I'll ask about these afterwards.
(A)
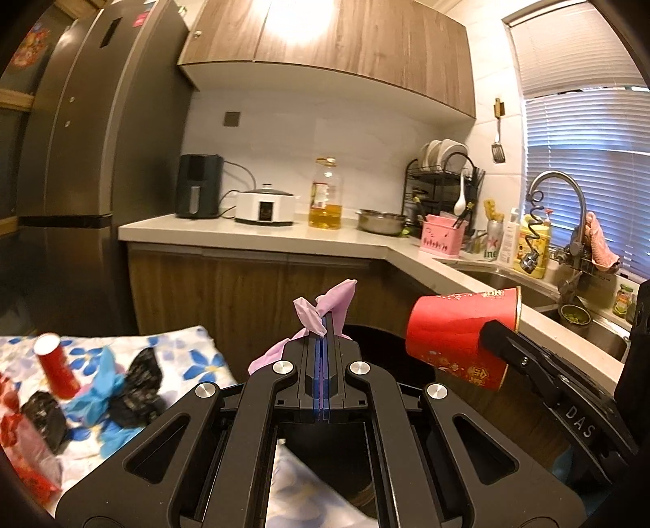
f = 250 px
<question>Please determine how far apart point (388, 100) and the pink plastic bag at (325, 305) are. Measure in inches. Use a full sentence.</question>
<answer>Point (388, 100) and the pink plastic bag at (325, 305) sit about 53.4 inches from each other.</answer>
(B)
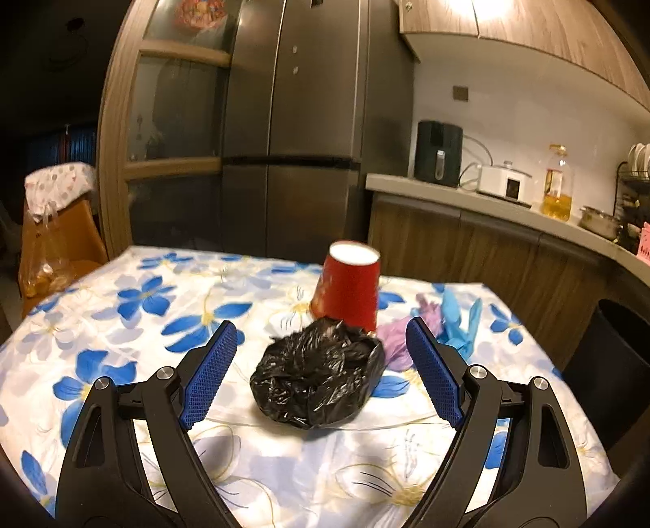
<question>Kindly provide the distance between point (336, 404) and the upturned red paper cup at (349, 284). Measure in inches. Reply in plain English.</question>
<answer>Straight-line distance, point (336, 404) to the upturned red paper cup at (349, 284): 4.7 inches.</answer>
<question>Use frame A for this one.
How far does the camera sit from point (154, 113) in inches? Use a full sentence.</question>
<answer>Relative to the camera, point (154, 113) sits at a depth of 28.7 inches.</answer>
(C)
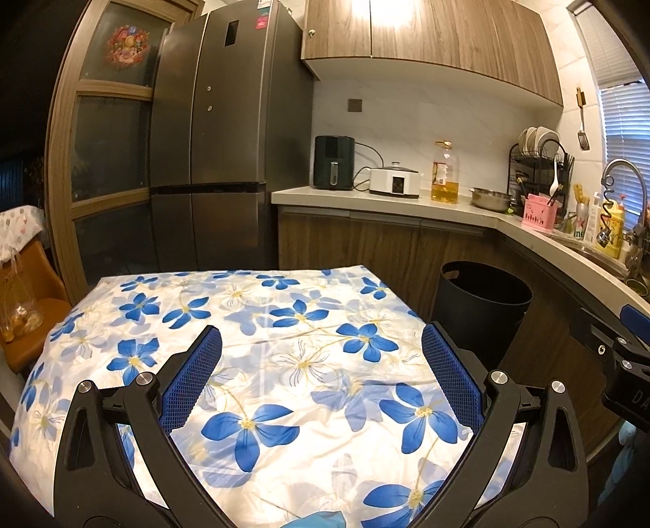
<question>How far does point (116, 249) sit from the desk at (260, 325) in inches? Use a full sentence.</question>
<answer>Measured in 3D, the distance from the desk at (260, 325) to point (116, 249) is 46.3 inches.</answer>
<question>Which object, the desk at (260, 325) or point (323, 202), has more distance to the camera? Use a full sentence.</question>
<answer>Of the desk at (260, 325) and point (323, 202), the one farther from the camera is point (323, 202).</answer>
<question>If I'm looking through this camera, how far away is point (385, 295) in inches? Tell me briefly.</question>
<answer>Measured from the camera, point (385, 295) is 21.5 inches away.</answer>
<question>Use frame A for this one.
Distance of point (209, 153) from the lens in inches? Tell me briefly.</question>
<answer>Along the camera's viewing axis, point (209, 153) is 45.9 inches out.</answer>
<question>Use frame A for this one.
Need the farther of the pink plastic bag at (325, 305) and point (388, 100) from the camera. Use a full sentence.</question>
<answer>When the pink plastic bag at (325, 305) and point (388, 100) are compared by camera distance, the farther is point (388, 100).</answer>
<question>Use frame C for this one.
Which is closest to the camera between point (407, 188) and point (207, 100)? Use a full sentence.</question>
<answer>Between point (207, 100) and point (407, 188), the nearer to the camera turns out to be point (207, 100).</answer>
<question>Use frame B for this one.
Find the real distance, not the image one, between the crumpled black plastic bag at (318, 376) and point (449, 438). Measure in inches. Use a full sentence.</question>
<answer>The real-world distance between the crumpled black plastic bag at (318, 376) and point (449, 438) is approximately 4.5 inches.</answer>
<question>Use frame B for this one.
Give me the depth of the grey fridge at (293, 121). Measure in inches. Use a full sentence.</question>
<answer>Measured from the camera, the grey fridge at (293, 121) is 31.1 inches away.</answer>
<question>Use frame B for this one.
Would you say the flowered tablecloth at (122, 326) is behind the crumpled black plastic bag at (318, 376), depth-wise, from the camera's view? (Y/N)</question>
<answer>Y.</answer>
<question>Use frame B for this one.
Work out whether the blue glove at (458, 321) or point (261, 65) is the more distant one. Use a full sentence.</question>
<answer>Between the blue glove at (458, 321) and point (261, 65), the one lying at greater depth is point (261, 65).</answer>
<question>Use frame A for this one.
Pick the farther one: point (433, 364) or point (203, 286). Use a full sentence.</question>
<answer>Of point (433, 364) and point (203, 286), the camera is farther from point (203, 286).</answer>
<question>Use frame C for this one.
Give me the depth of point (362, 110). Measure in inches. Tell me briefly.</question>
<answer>In camera coordinates, point (362, 110) has a depth of 52.2 inches.</answer>
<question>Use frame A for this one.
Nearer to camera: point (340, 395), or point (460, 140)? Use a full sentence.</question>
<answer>From the camera's viewpoint, the closer of point (340, 395) and point (460, 140) is point (340, 395).</answer>
